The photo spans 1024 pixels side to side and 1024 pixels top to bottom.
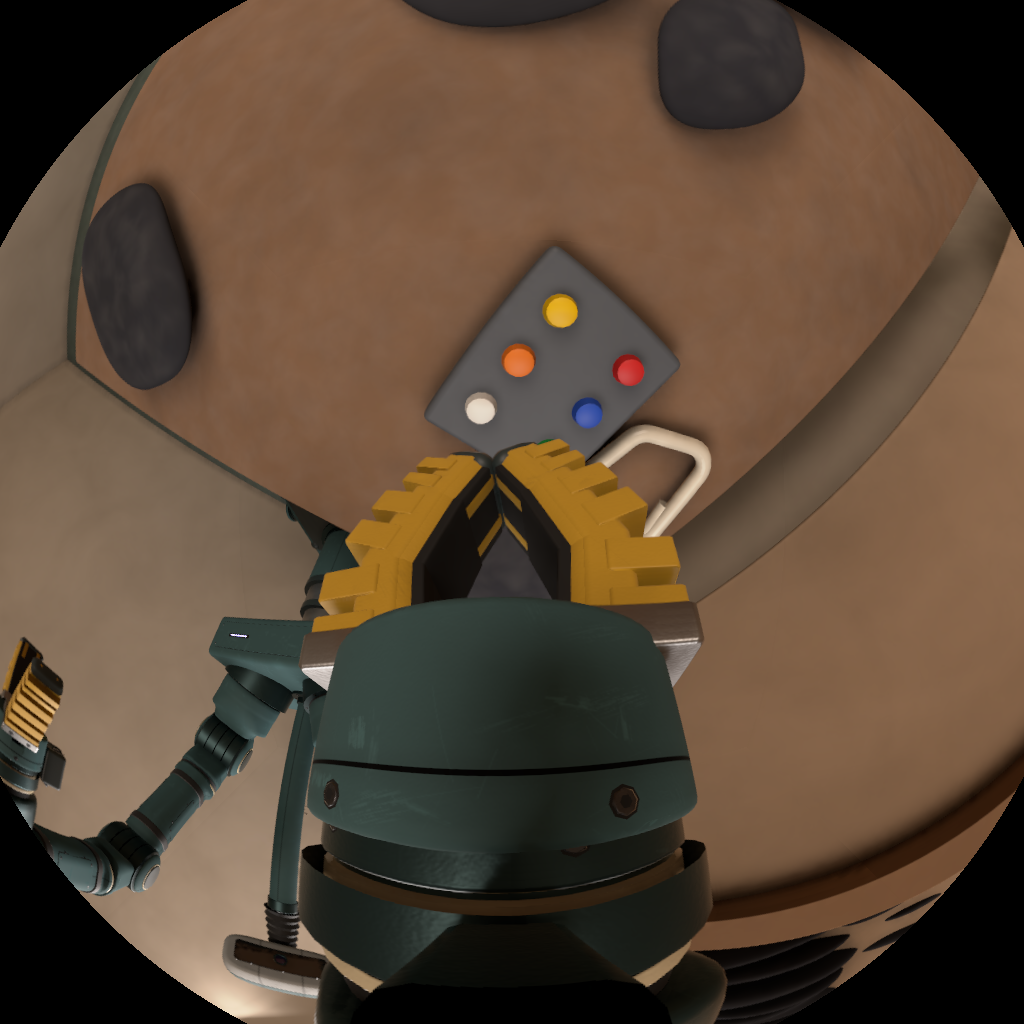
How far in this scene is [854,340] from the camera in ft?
0.906

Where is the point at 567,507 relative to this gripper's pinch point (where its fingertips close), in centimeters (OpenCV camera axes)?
(1.8, 0.3, -3.3)

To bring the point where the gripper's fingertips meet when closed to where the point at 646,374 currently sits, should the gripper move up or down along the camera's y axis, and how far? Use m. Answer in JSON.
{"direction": "up", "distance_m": 0.136}

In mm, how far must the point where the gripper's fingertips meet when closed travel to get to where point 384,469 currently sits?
340

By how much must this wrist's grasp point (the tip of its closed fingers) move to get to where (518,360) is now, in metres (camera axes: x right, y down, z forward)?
(0.010, -0.134, 0.178)

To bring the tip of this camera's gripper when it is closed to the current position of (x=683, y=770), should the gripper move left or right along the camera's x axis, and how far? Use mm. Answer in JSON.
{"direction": "right", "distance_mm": 28}

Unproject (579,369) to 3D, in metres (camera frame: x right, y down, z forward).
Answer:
(0.066, -0.139, 0.315)

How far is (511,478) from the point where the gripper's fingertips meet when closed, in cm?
1.8

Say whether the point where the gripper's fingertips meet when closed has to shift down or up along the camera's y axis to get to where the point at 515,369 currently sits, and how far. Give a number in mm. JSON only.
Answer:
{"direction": "up", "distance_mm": 128}

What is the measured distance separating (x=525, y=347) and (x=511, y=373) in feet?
0.092

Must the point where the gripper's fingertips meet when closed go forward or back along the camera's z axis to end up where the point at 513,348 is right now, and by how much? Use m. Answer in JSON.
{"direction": "forward", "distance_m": 0.175}

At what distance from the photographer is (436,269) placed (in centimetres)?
26.8

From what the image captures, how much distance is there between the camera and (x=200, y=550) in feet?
3.232

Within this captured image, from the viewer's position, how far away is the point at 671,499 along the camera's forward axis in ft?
1.438

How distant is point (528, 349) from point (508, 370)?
0.027 meters

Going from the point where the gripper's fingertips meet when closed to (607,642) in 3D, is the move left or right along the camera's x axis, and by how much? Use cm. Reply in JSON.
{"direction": "right", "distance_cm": 1.8}

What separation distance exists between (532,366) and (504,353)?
1.14 inches

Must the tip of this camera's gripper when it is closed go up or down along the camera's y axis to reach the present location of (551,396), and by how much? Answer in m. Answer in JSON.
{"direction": "up", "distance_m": 0.112}

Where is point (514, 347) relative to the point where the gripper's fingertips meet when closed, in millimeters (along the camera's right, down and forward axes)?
(7, -147, 176)

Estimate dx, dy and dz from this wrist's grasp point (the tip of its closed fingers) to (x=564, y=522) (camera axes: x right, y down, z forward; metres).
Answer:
(0.017, 0.006, -0.036)
